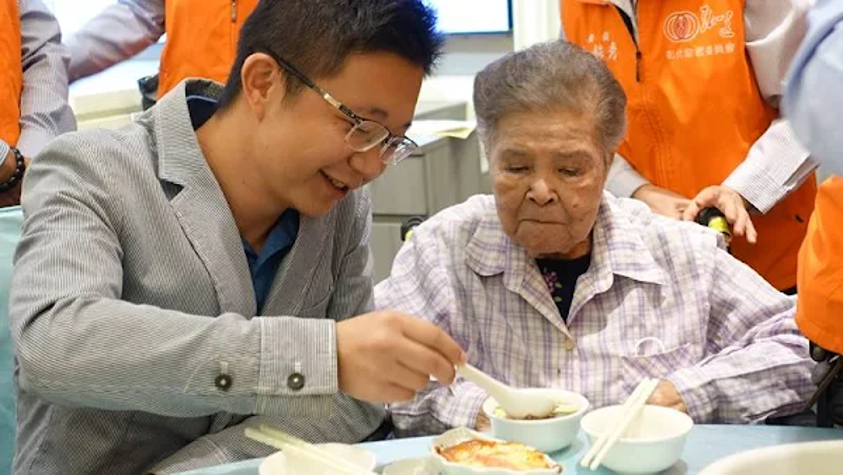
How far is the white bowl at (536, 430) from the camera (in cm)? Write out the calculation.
Edges: (484, 401), (579, 431)
Actual size across the view ≈ 13.8 cm
Size in pixels = √((579 - 484)² + (431 - 401)²) = 100 px
Focal length ≈ 1080 px
Depth = focal length · actual size / size in pixels = 1080 · 13.8 / 100 = 149.0 cm
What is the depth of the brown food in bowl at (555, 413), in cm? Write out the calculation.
Edges: (492, 413), (578, 410)
Actual size across the view ≈ 12.4 cm
Size in pixels = √((578 - 492)² + (413 - 410)²) = 86 px
Depth = focal length · actual size / size in pixels = 1080 · 12.4 / 86 = 155.7 cm
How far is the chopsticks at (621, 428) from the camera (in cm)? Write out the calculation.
Edges: (655, 378), (586, 468)
Actual size across the view ≈ 15.2 cm
Size in pixels = √((655 - 586)² + (468 - 378)²) = 113 px
Depth = focal length · actual size / size in pixels = 1080 · 15.2 / 113 = 145.3 cm
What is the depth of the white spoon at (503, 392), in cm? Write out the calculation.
Edges: (457, 374), (553, 413)
Actual size across the view ≈ 14.9 cm
Size in pixels = √((553 - 457)² + (413 - 374)²) = 104 px
Depth = focal length · actual size / size in pixels = 1080 · 14.9 / 104 = 154.7 cm
